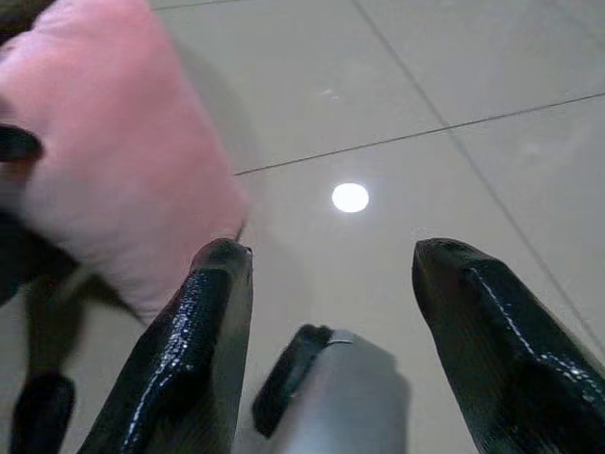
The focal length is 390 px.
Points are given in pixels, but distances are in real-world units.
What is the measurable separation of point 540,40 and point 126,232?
100.6 cm

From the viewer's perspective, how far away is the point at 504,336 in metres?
0.061

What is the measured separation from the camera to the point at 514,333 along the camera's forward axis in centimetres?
6.0

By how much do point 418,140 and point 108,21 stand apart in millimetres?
559

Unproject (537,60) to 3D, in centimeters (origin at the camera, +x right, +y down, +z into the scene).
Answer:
(52.4, -37.2, 86.7)

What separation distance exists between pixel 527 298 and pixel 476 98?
838 mm

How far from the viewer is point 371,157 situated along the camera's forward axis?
0.702 m

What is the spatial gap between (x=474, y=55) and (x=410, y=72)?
0.169 meters

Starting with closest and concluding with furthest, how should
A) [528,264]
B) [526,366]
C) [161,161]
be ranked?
[526,366] → [161,161] → [528,264]

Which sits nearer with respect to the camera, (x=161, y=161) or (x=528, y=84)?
(x=161, y=161)

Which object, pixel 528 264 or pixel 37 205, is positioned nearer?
pixel 37 205

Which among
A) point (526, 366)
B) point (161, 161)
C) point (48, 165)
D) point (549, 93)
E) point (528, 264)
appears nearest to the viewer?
point (526, 366)

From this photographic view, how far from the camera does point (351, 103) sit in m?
0.763

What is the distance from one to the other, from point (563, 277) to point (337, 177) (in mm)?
389

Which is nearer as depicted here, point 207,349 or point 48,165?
point 207,349

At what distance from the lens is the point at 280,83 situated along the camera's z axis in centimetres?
77.8

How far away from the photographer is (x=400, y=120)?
0.751 meters

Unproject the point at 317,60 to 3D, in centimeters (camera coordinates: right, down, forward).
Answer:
(3.1, -34.9, 81.6)

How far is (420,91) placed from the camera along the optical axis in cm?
79.1

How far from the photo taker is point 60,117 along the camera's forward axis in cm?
28.8

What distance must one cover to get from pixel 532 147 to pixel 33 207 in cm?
80.3

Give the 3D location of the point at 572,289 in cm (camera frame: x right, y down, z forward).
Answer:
(41.4, 9.6, 59.8)

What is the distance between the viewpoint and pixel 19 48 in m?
0.274
